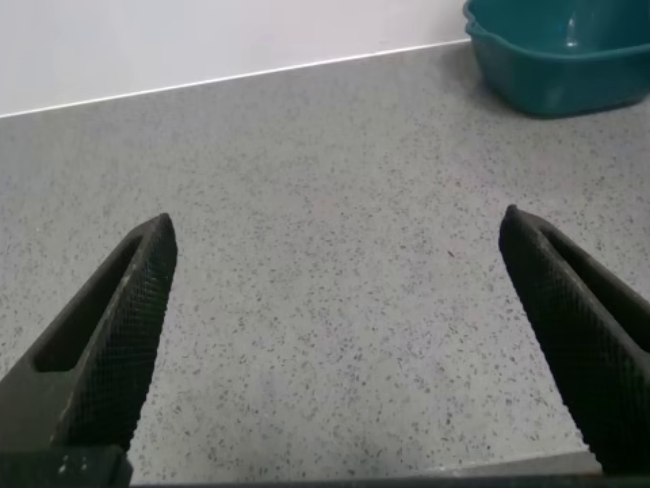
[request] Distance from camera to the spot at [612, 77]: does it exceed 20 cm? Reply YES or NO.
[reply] YES
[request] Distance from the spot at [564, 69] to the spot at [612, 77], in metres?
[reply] 0.05 m
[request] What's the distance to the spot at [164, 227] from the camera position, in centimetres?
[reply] 11 cm
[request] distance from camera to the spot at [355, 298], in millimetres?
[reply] 326 mm
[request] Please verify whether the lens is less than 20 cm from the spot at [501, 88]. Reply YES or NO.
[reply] NO
